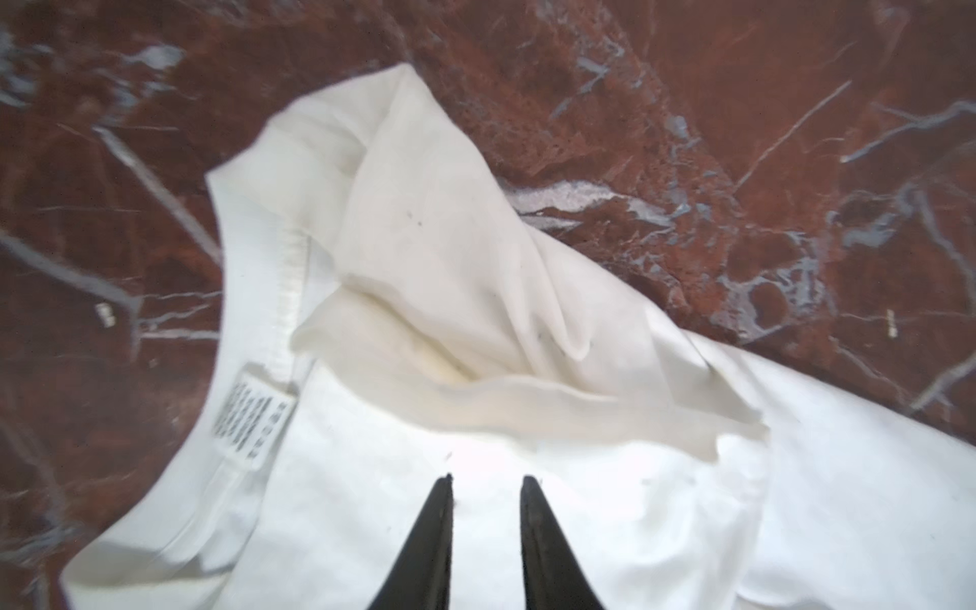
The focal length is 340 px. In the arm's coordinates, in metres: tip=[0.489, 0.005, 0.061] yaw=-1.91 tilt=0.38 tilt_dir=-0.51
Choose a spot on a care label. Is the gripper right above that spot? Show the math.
Care label: at (248, 426)
Spot straight below the gripper: (476, 432)
Error right in the picture ≈ -0.088 m
Error up in the picture ≈ 0.003 m
Picture right, in the arm's axes = (cos(yaw), sin(yaw)) = (cos(-1.91), sin(-1.91)) = (-0.333, -0.943)
Picture up, in the arm's axes = (-sin(yaw), cos(yaw)) = (0.943, -0.333)
Move = error right · picture right + error up · picture up = -0.088 · (-0.333, -0.943) + 0.003 · (0.943, -0.333) = (0.032, 0.082) m
Goal = tip + move = (0.489, 0.005) + (0.032, 0.082) = (0.521, 0.087) m
Length of the move = √(0.032² + 0.082²) = 0.088 m
Lined up (within 0.02 m)? 0.088 ≥ 0.02, so no
